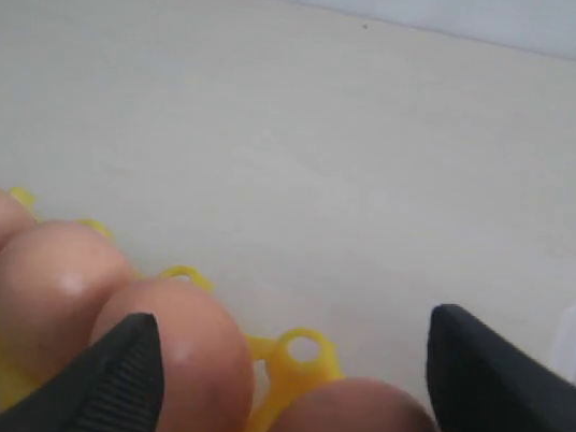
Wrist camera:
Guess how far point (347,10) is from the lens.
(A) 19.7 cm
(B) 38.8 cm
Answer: (B)
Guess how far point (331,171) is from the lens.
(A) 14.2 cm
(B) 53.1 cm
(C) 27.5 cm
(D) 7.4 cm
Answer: (C)
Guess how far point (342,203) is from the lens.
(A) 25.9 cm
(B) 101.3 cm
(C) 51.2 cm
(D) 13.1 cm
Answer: (A)
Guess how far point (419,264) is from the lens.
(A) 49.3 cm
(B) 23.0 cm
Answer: (B)
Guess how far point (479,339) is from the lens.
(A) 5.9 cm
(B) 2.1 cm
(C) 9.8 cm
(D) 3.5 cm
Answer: (C)
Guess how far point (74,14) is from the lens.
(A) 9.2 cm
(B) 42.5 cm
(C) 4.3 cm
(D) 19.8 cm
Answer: (B)
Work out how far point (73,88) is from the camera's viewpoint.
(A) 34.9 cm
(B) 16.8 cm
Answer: (A)
